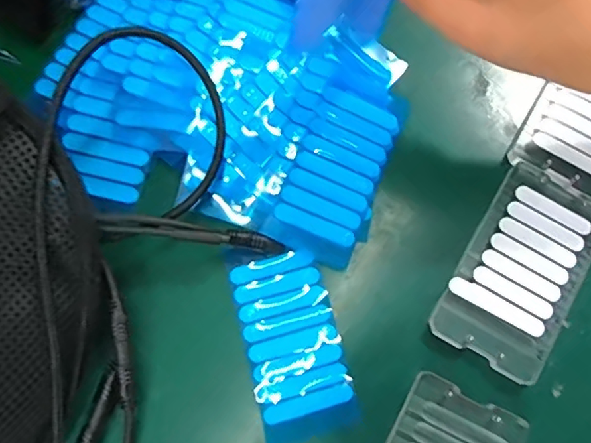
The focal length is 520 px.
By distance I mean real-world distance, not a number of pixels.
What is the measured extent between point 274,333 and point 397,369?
0.250 feet

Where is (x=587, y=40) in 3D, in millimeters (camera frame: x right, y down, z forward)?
(130, -80, 220)

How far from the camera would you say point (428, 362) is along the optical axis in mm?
300

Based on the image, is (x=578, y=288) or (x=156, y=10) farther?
(x=156, y=10)

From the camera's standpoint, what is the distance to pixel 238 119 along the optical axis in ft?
1.100

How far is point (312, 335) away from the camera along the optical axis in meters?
0.310

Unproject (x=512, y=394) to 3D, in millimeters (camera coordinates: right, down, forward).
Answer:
(128, 103, 293)

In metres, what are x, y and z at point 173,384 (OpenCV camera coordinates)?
(-0.070, 0.096, 0.311)

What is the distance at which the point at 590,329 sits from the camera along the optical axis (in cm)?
29.8

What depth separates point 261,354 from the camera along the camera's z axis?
308 millimetres

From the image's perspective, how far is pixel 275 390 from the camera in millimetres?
302

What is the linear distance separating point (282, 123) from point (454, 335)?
0.553 feet

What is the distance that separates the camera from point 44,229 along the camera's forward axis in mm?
276

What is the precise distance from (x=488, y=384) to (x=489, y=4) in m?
0.208

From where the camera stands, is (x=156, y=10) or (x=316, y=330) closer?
(x=316, y=330)

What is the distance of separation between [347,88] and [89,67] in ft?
0.530

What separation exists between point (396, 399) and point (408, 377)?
15 mm

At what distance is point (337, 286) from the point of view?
1.038 feet

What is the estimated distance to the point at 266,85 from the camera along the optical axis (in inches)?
13.33

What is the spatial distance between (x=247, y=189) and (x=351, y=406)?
145 millimetres

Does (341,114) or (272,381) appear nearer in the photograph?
(272,381)
